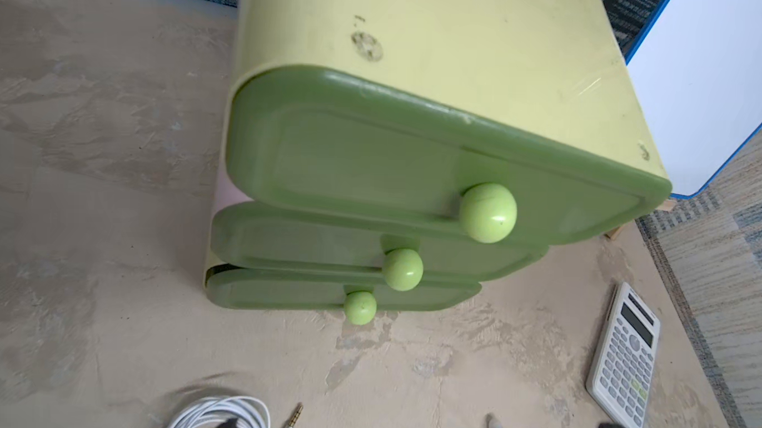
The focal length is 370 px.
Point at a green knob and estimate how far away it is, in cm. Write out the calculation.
Location: (487, 206)
Edge pixels: (487, 183), (487, 242)
Span in pixels = 242 − 183 = 59 px
Real span ≈ 2.3 cm
Depth = focal length × real span / span in pixels = 370 × 2.3 / 59 = 14.4 cm
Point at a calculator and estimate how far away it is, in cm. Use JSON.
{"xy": [624, 361], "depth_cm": 43.5}
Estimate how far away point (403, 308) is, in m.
0.320
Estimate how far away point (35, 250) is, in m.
0.227
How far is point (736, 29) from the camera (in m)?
0.345
